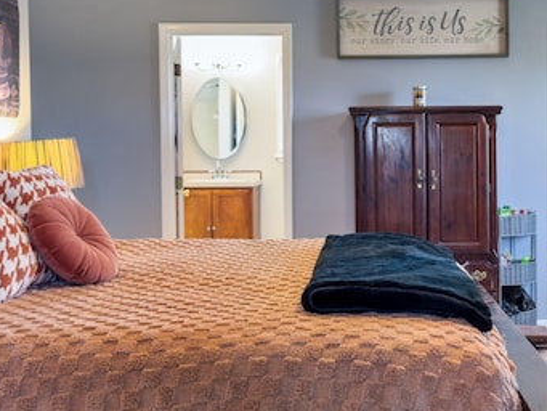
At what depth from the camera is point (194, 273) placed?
2190 millimetres

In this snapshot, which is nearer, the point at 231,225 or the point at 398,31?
the point at 398,31

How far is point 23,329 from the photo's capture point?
1548 millimetres

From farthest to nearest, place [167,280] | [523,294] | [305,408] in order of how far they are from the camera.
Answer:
[523,294] > [167,280] > [305,408]

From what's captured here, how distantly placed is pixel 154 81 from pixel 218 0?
0.71 meters

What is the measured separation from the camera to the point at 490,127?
388 cm

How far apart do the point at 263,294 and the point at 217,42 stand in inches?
176

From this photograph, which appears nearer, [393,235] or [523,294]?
[393,235]

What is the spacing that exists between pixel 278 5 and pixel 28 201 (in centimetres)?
263

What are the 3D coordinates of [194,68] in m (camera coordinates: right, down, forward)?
(-0.73, -1.29, 5.98)

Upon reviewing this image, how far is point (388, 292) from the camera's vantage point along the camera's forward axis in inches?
62.0

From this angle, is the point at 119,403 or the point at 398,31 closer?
the point at 119,403

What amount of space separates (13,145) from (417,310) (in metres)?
2.32

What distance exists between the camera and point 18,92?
341 centimetres

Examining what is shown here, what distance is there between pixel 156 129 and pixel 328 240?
7.20 feet

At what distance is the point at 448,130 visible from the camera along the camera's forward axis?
3901mm

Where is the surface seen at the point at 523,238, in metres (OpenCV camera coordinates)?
(1.76, 0.23, 4.29)

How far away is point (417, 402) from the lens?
1.31 meters

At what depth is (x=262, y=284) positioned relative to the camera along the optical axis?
1977 millimetres

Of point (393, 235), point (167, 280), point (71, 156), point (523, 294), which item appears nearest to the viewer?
point (167, 280)

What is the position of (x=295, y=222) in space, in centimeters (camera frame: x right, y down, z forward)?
(16, 12, 445)

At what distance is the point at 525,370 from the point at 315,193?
2917mm

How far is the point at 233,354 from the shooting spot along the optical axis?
1.40 metres
